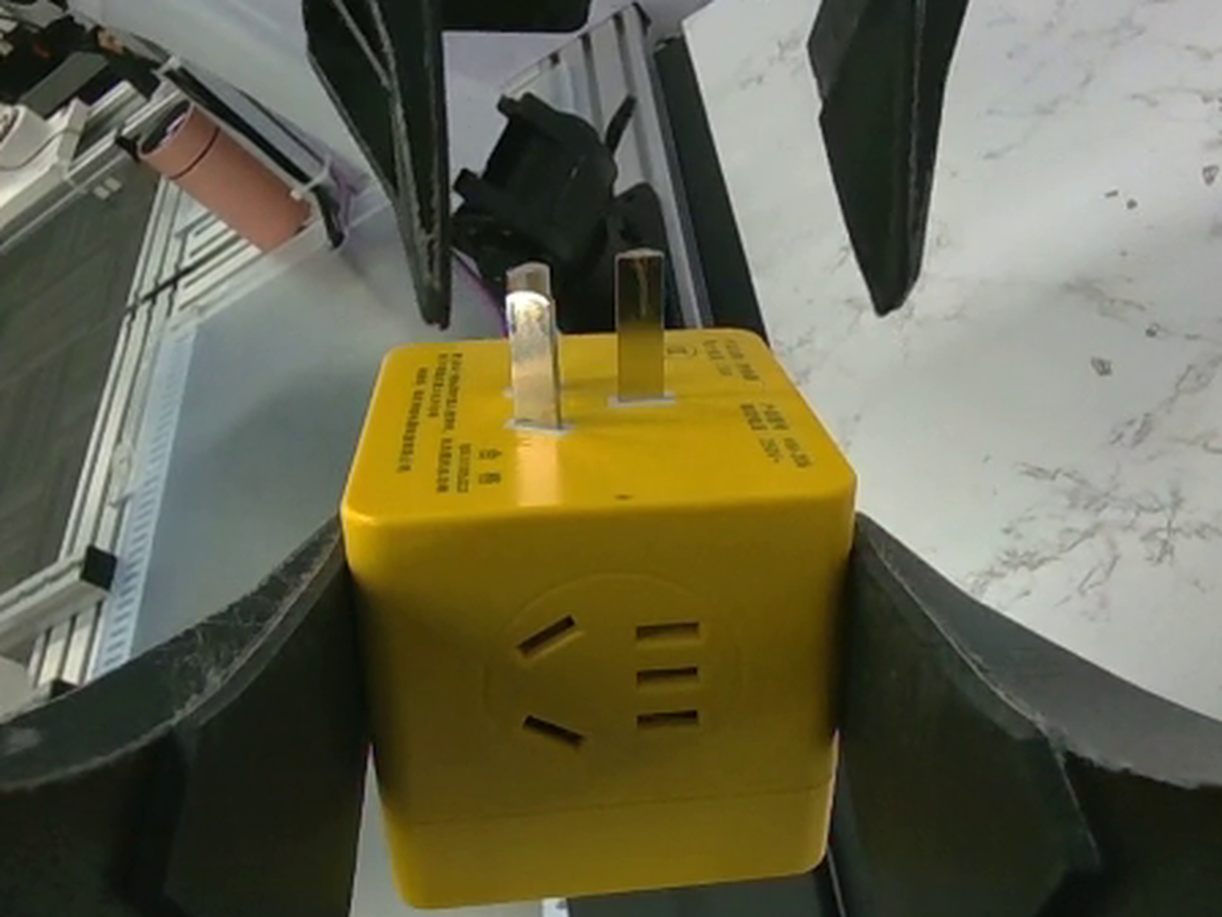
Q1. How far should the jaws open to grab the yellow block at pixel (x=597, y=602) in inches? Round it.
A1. 2

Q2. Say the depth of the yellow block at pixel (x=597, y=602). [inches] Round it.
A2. 5

